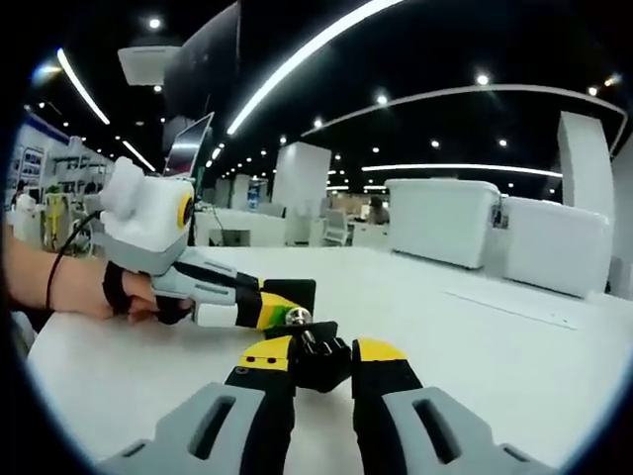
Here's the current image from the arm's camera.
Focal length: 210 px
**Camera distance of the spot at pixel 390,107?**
The camera's distance to the spot at pixel 390,107 comes out to 306.8 cm.

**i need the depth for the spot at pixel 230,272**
In camera coordinates, the spot at pixel 230,272 has a depth of 17.4 cm.

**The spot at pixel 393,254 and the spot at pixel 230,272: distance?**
The straight-line distance between the spot at pixel 393,254 and the spot at pixel 230,272 is 67.4 cm.

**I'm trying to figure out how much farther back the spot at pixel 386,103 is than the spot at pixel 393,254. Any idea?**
The spot at pixel 386,103 sits deeper in the scene than the spot at pixel 393,254, by 202.9 cm.

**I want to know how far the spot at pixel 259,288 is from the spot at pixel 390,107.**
The actual distance between the spot at pixel 259,288 and the spot at pixel 390,107 is close to 394.1 cm.

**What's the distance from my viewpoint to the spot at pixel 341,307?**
Looking through the camera, the spot at pixel 341,307 is about 26.0 cm away.

